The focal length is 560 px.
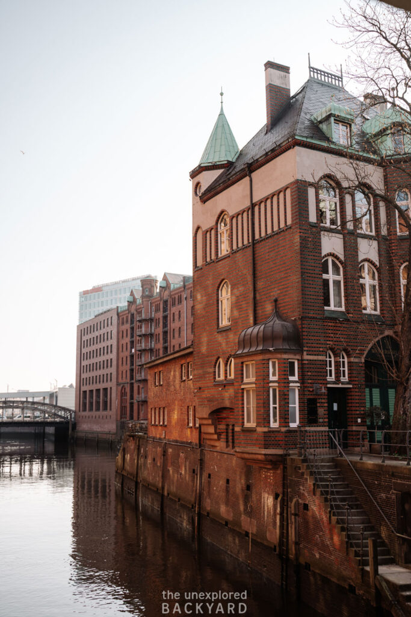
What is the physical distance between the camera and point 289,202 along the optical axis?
21.9 meters

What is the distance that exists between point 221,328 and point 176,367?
35.1 ft

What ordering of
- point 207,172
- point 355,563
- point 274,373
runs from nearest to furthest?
1. point 355,563
2. point 274,373
3. point 207,172

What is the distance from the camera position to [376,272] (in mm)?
23391

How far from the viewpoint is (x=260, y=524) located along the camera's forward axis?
20.5m

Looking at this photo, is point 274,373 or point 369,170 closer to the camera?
point 274,373

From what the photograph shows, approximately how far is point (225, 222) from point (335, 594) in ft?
56.0

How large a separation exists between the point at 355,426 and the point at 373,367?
287cm

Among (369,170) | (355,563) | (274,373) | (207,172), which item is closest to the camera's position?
(355,563)

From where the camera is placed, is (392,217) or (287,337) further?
(392,217)

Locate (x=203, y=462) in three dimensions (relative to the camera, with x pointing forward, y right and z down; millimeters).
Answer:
(27844, -120, 7682)

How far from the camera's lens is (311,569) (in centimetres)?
1672

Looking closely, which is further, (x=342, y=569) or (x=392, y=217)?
(x=392, y=217)

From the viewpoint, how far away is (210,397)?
1035 inches

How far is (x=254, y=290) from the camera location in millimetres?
23594

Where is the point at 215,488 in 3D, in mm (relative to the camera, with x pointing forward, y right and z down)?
(25672, 444, 8303)

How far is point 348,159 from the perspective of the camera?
21438mm

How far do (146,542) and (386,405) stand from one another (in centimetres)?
1291

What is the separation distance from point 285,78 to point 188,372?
17.0 metres

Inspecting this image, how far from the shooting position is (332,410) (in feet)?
70.2

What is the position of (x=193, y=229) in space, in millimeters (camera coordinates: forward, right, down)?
(29656, -640, -4211)

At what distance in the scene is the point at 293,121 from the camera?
79.3ft

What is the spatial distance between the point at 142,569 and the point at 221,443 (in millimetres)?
6472
